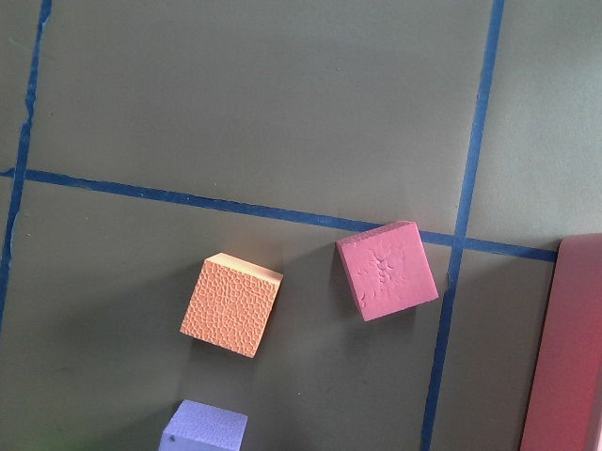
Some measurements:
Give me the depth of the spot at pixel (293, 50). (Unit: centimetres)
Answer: 38.7 centimeters
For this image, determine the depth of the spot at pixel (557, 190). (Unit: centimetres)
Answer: 38.6 centimeters
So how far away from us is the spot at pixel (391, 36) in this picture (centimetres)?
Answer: 38.6 centimeters
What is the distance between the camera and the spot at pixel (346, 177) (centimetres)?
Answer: 38.8 centimeters
